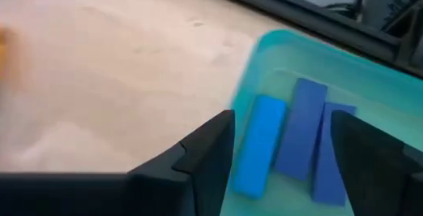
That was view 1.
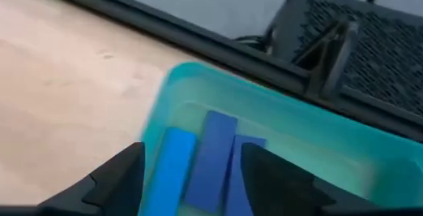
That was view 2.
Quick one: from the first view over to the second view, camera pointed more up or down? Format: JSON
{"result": "up"}
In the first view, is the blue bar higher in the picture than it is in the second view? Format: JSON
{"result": "yes"}
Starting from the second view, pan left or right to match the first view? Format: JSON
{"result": "left"}
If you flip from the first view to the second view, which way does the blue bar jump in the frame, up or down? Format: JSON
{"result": "down"}
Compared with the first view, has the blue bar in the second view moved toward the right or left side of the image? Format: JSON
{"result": "left"}
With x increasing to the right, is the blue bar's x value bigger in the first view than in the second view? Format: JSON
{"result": "yes"}
